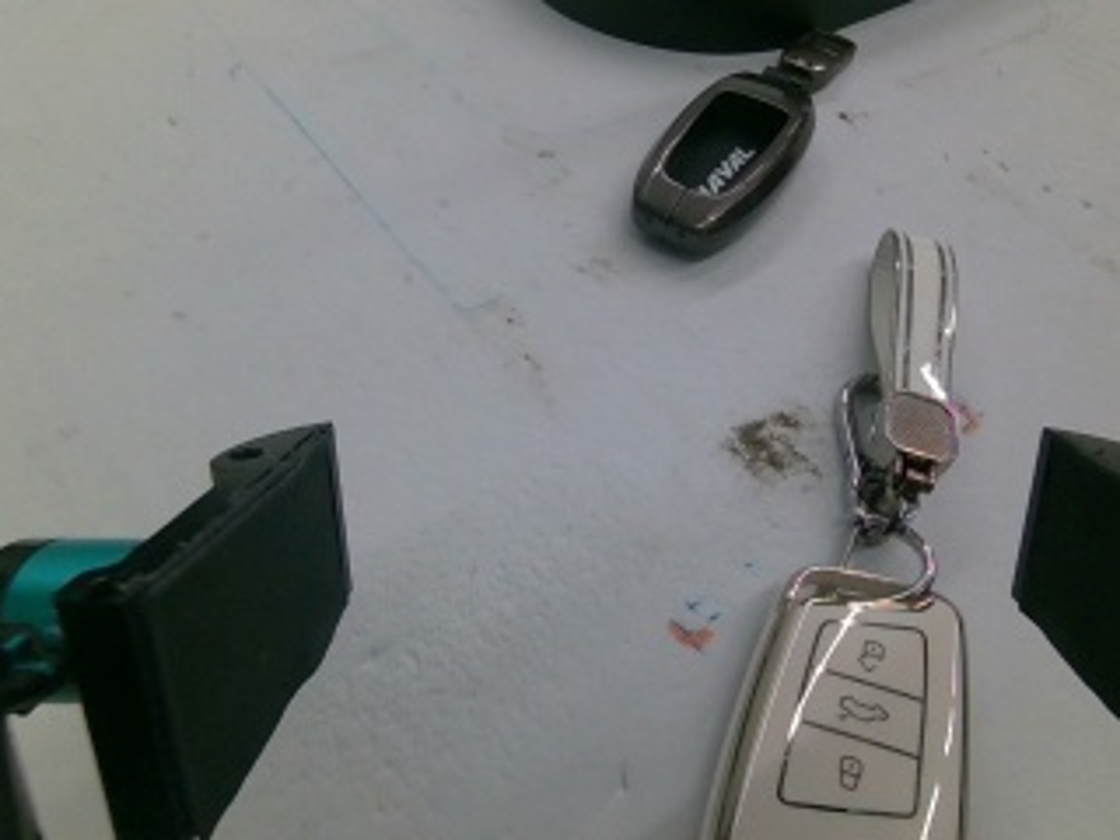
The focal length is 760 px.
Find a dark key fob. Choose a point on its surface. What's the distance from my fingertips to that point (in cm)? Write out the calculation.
Where the fingertips would meet: pixel (670, 470), depth: about 11.4 cm
Dark key fob: pixel (726, 152), depth: about 23.0 cm
Forward = object depth - fingertip depth = 23.0 - 11.4 = 11.6 cm
Right of the fingertips: about 2.7 cm
Down from the fingertips: about -8.9 cm
Total distance = sqrt(forward^2 + right^2 + down^2) = sqrt(11.6^2 + 2.7^2 + (-8.9)^2) = 14.9 cm
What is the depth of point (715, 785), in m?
0.129
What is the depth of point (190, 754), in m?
0.062
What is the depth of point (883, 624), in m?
0.144
